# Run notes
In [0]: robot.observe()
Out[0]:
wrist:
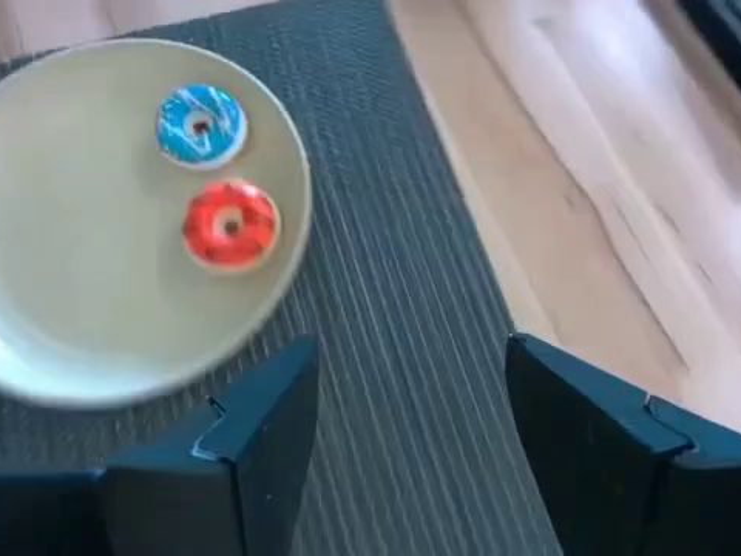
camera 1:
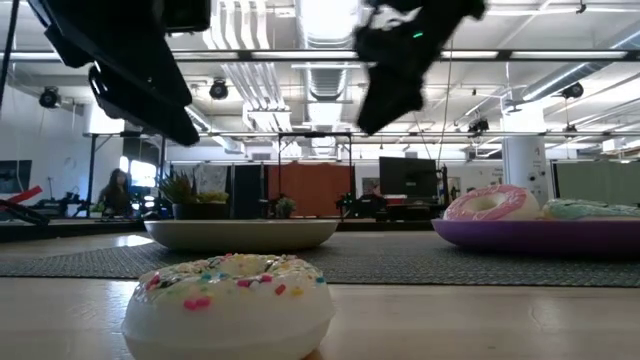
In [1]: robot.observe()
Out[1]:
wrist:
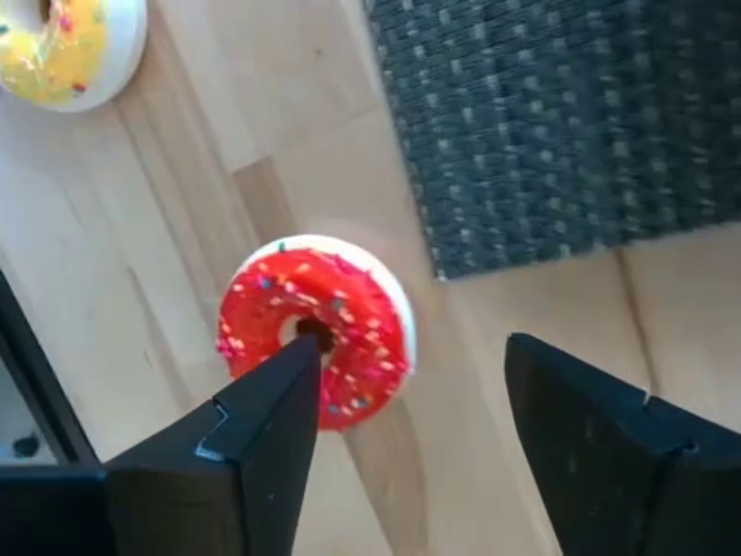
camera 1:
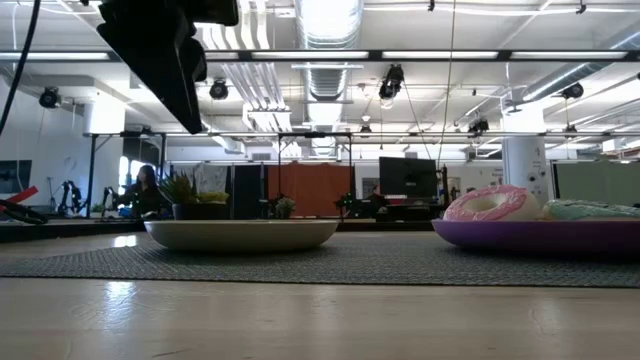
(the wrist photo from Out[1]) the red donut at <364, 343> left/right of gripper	Left
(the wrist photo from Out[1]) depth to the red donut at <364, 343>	12.4 centimetres
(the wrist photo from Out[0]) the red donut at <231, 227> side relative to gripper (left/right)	Left
